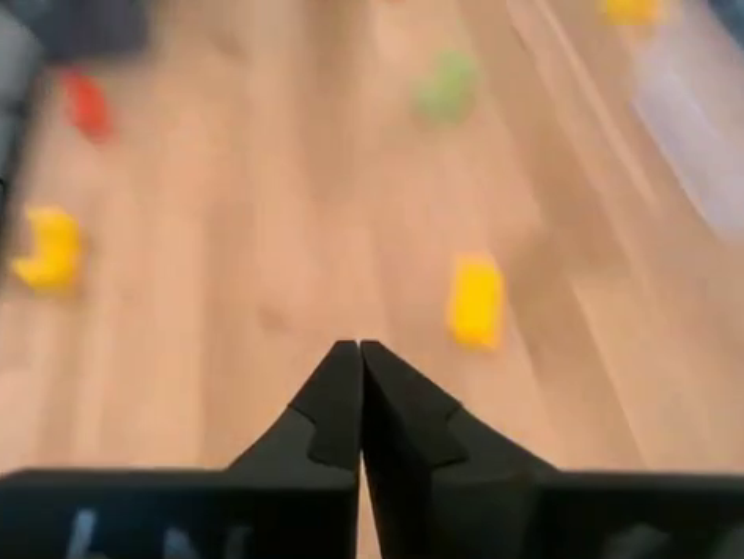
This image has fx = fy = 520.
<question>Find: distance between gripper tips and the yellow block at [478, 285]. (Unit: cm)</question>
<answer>around 29.8 centimetres</answer>
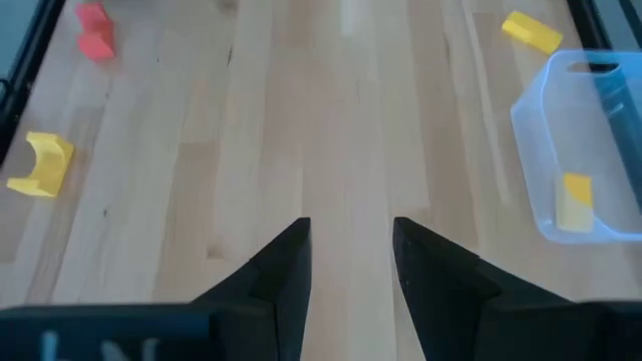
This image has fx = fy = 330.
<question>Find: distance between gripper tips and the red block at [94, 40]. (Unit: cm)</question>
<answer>around 43.2 centimetres</answer>
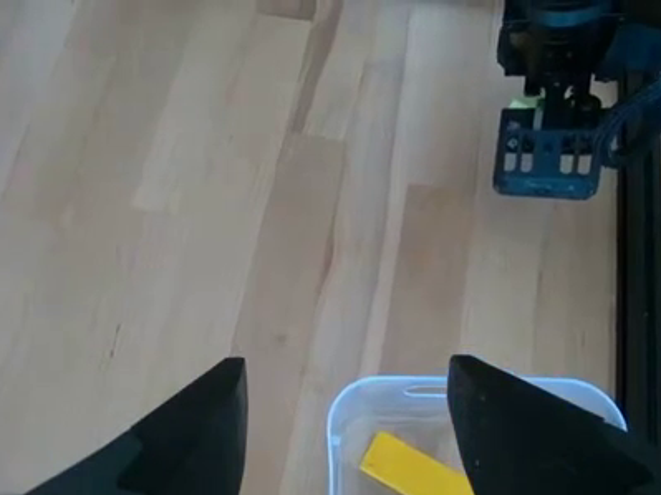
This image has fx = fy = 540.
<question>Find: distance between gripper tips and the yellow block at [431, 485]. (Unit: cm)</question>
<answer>around 22.0 centimetres</answer>
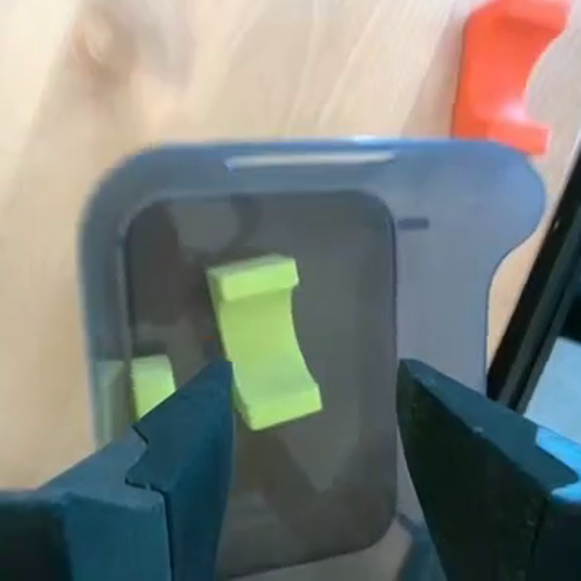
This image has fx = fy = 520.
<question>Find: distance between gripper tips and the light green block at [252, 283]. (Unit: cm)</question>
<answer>around 9.1 centimetres</answer>
